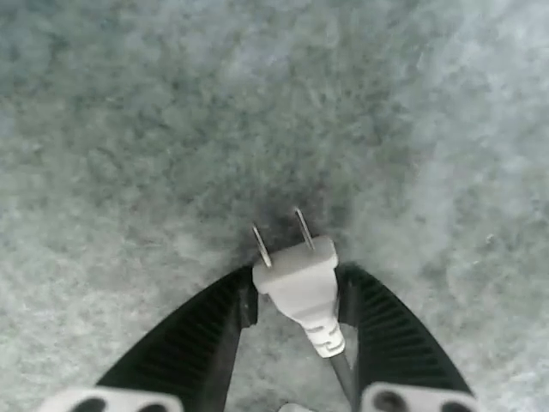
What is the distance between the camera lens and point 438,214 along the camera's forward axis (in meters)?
0.122

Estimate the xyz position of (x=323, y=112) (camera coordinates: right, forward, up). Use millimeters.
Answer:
(11, 106, 26)

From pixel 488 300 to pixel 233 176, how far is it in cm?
10.2

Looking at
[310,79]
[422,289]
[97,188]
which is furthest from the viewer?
[422,289]

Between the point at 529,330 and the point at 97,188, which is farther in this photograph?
the point at 529,330

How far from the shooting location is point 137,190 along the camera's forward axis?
115 millimetres

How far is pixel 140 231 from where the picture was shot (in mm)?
122

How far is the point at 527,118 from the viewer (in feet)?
0.355

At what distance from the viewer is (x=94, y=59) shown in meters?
0.098

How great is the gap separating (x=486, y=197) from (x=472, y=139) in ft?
0.069

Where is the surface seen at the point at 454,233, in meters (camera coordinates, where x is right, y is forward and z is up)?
(0.056, 0.126, -0.009)

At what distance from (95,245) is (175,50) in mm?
69

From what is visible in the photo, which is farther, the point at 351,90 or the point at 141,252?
the point at 141,252

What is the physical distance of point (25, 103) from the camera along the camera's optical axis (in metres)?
0.103

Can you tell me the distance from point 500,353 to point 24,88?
0.184m

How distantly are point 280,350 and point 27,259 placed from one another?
0.300ft

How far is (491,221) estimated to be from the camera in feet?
0.407

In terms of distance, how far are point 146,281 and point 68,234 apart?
0.028 meters

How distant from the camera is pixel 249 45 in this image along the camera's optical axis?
0.088 meters

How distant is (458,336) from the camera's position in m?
0.148

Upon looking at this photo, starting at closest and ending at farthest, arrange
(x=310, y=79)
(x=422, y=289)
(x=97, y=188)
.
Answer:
(x=310, y=79) < (x=97, y=188) < (x=422, y=289)

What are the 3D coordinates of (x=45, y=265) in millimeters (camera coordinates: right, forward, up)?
(-77, 127, -19)
